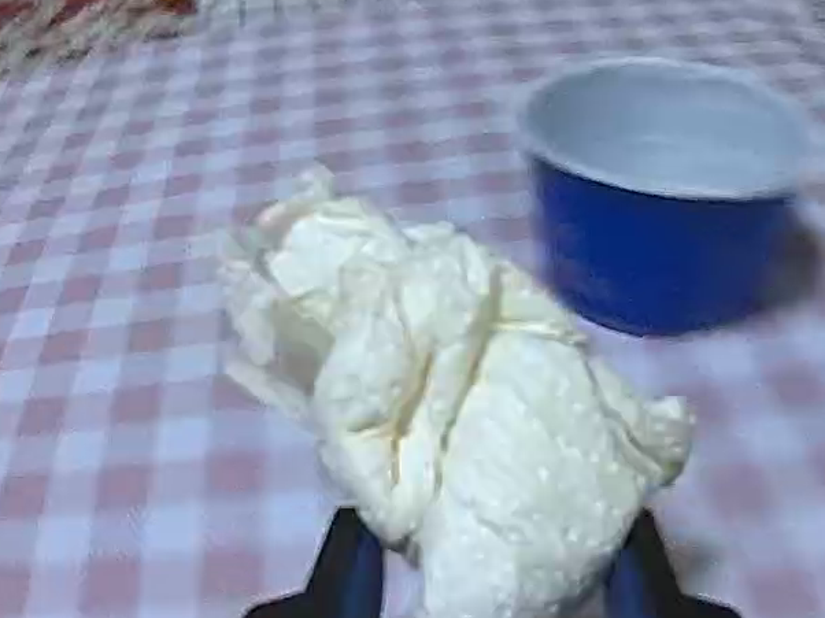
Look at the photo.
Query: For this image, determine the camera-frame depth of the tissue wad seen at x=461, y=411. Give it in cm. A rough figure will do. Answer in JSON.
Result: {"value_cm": 12}
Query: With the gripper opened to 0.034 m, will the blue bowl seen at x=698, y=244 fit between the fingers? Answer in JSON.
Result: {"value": false}
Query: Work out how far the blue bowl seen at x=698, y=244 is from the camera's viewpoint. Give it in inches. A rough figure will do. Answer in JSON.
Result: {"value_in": 8}
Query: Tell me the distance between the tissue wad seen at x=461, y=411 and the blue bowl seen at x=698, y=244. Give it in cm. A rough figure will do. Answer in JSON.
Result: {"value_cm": 11}
